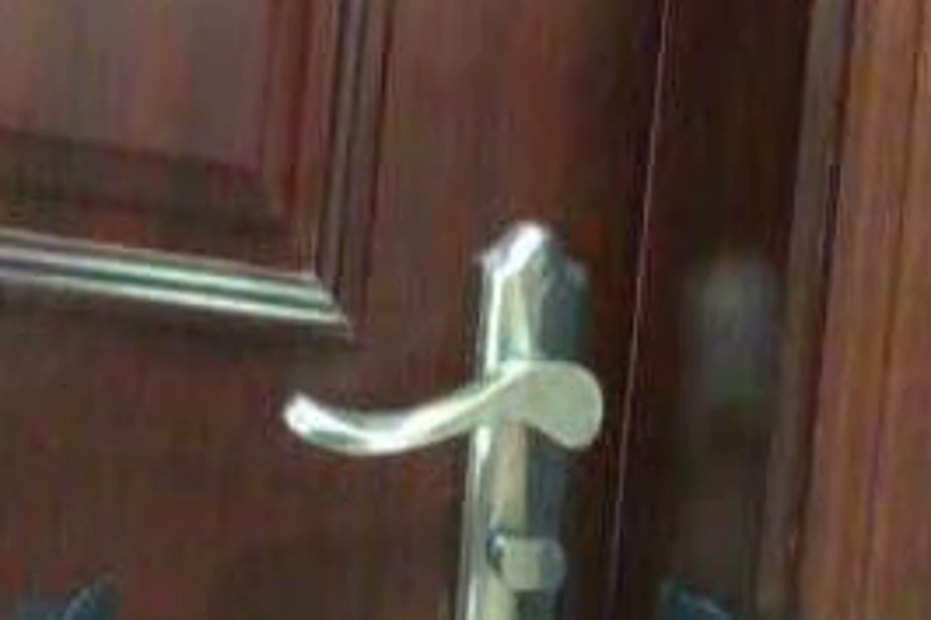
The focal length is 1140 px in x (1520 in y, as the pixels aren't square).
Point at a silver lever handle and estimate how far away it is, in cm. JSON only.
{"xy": [554, 397], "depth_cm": 41.6}
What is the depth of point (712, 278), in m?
0.427
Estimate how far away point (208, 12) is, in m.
0.436
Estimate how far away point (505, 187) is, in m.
0.462
